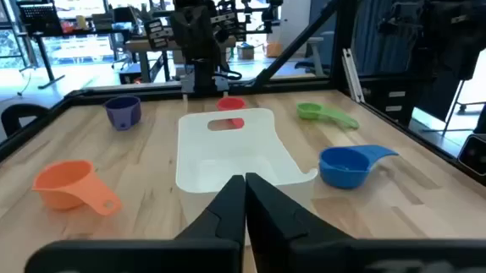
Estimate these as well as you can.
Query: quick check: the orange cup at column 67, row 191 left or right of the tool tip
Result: left
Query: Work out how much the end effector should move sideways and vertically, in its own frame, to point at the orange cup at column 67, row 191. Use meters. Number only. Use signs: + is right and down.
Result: (-0.185, 0.111)
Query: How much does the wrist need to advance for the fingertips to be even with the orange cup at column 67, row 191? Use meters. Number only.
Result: 0.179
